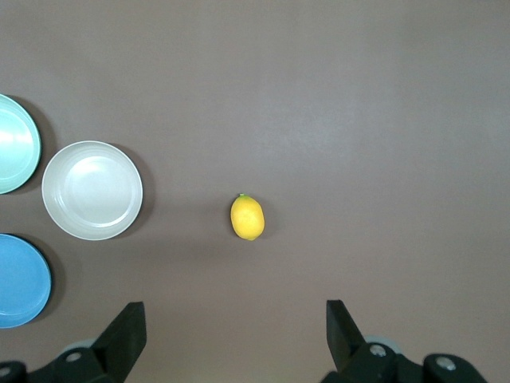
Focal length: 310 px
What forward distance along the gripper's axis separates the fingertips from the lemon located at x=247, y=215? Measure in centimetres. Roughly is fine. 42
